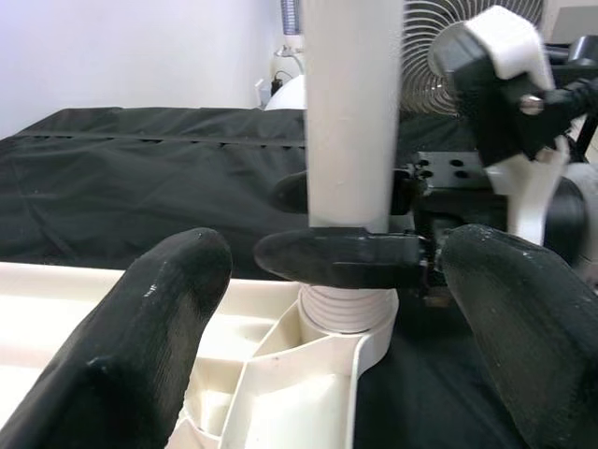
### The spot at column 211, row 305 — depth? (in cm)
Approximately 8.6 cm

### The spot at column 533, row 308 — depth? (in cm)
Approximately 6.3 cm

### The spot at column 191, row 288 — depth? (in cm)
Approximately 7.3 cm

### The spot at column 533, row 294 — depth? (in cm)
Approximately 6.4 cm

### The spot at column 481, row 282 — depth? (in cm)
Approximately 8.0 cm

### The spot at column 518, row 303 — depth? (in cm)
Approximately 6.7 cm

